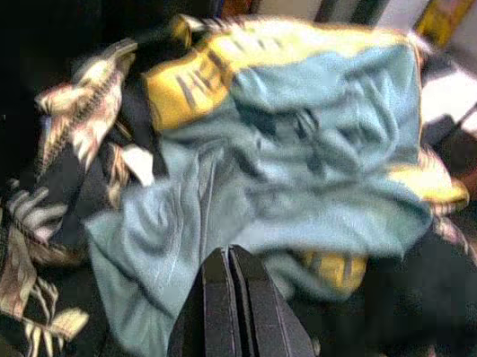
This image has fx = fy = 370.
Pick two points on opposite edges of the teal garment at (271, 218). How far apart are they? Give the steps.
Real size ≈ 12.1 cm
Opposite edges: (229, 95), (296, 288)
Size in pixels = sqrt((296 - 229)^2 + (288 - 95)^2) = 204 px
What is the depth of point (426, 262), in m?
0.18
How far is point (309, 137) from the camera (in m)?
0.21
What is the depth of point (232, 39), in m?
0.23
